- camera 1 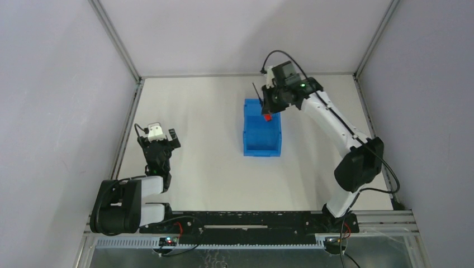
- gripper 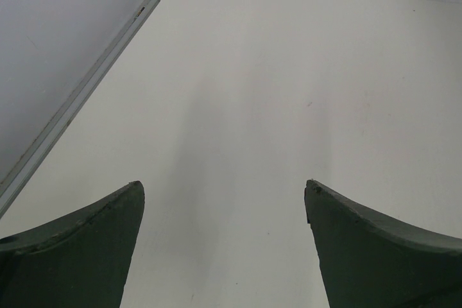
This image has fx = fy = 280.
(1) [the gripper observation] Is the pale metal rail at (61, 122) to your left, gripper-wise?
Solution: yes
